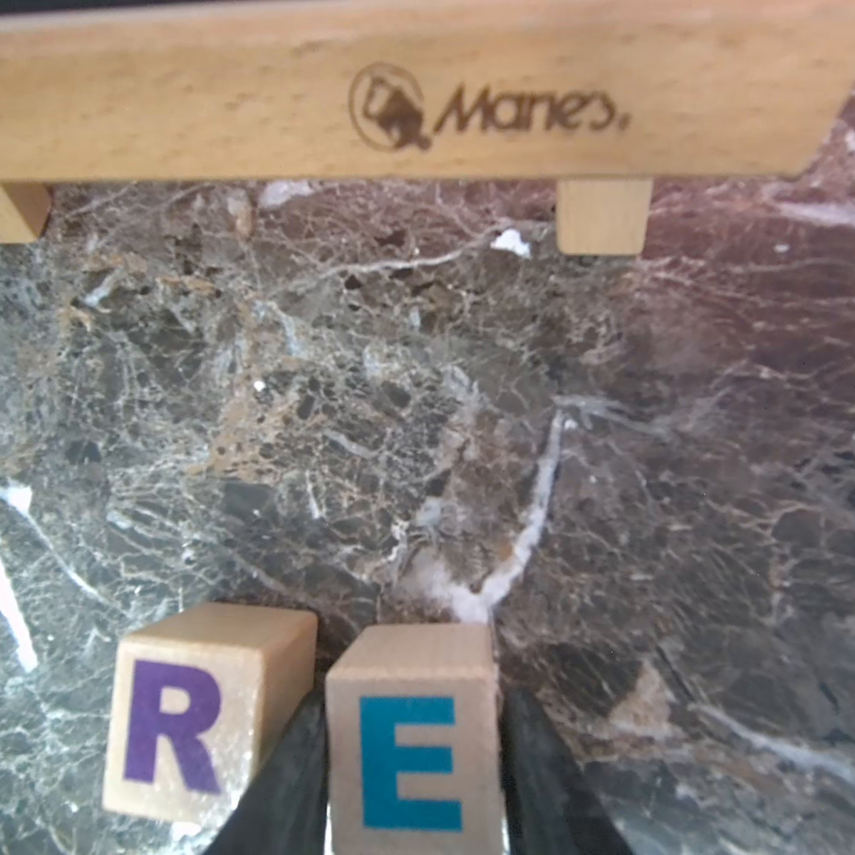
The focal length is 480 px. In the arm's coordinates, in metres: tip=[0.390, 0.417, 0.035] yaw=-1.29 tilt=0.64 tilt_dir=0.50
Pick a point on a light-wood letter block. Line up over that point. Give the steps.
Light-wood letter block: pixel (213, 669)
Where the gripper would land: (416, 712)
Offset right in the picture ≈ -0.035 m
Offset up in the picture ≈ 0.010 m
Picture right, in the arm's axes = (cos(yaw), sin(yaw)) = (cos(-1.29), sin(-1.29)) = (0.277, -0.961)
Picture up, in the arm's axes = (-sin(yaw), cos(yaw)) = (0.961, 0.277)
Move = offset right · picture right + offset up · picture up = -0.035 · (0.277, -0.961) + 0.010 · (0.961, 0.277) = (0.000, 0.036) m
Target = tip + move = (0.390, 0.417) + (0.000, 0.036) = (0.390, 0.453) m
Length of the move = √(0.000² + 0.036²) = 0.036 m
Lined up already (within 0.02 m)? 0.036 ≥ 0.02, so no
